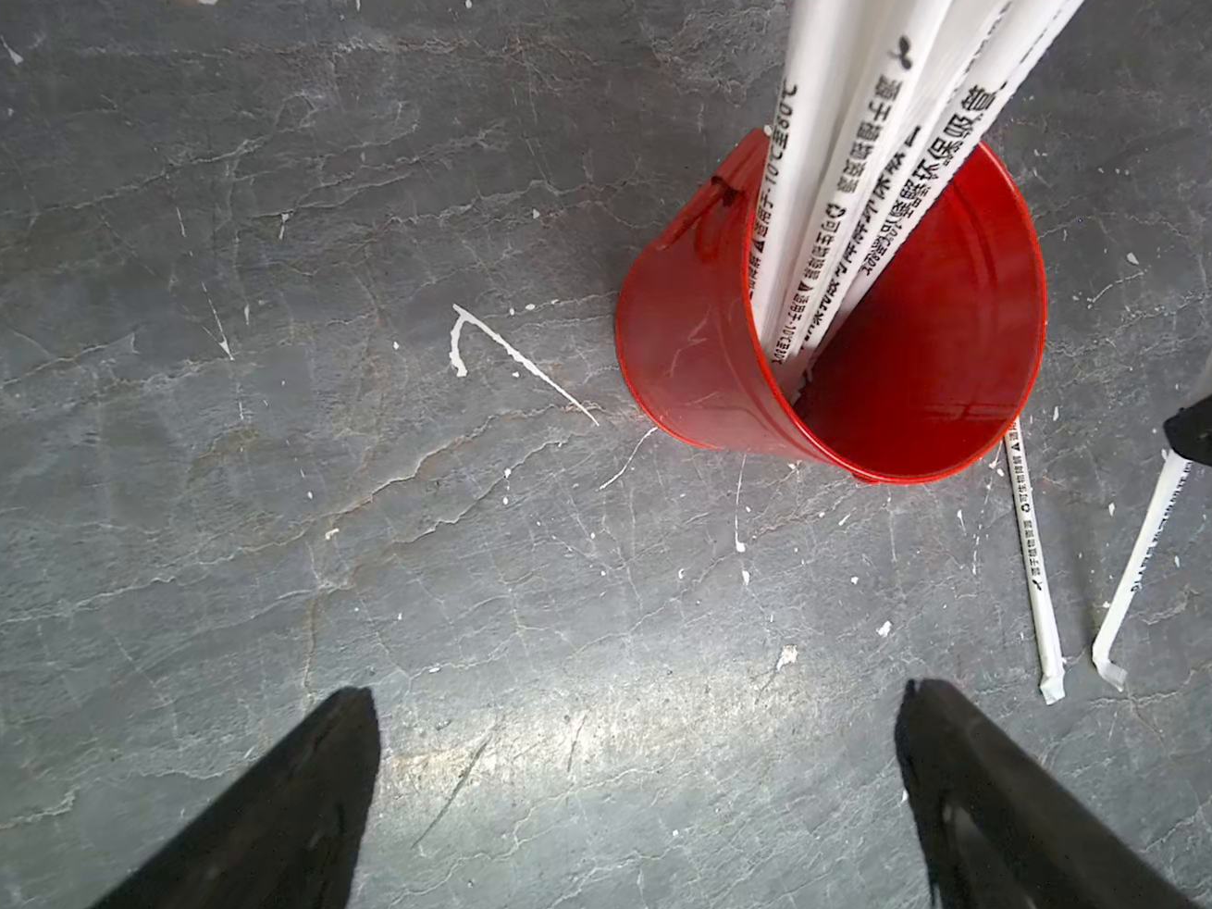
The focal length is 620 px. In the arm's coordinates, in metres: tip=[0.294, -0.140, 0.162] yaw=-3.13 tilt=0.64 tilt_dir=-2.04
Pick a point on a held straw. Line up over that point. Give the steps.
Held straw: pixel (1141, 560)
Where the gripper would land: (514, 554)
Offset right in the picture ~ 0.335 m
Offset up in the picture ~ -0.024 m
Picture right, in the arm's axes = (cos(yaw), sin(yaw)) = (cos(-3.13), sin(-3.13)) = (-1.000, -0.012)
Picture up, in the arm's axes = (-sin(yaw), cos(yaw)) = (0.012, -1.000)
Move = offset right * picture right + offset up * picture up = 0.335 * (-1.000, -0.012) + (-0.024) * (0.012, -1.000) = (-0.335, 0.020) m
Goal = tip + move = (0.294, -0.140) + (-0.335, 0.020) = (-0.041, -0.120) m
Length of the move = sqrt((-0.335)**2 + 0.020**2) = 0.336 m
Already lined up (within 0.02 m)? 0.336 >= 0.02, so no
